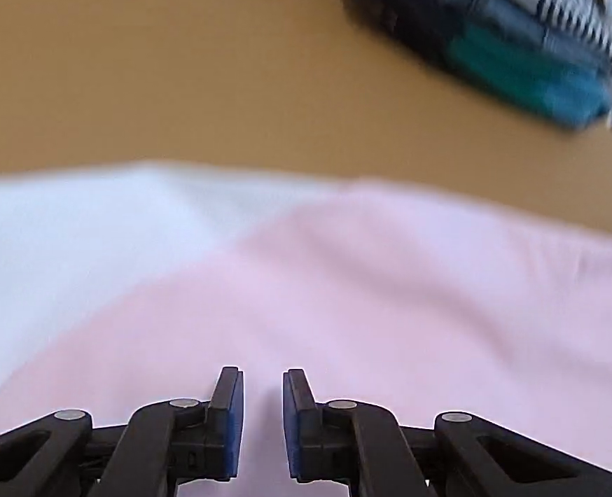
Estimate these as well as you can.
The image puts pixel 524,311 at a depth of 29.8 cm.
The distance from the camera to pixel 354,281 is 24.9 cm.
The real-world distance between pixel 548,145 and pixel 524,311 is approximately 20.8 cm.
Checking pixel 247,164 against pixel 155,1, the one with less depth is pixel 247,164.
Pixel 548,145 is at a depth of 43.3 cm.
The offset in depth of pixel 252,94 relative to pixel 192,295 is 9.2 cm.
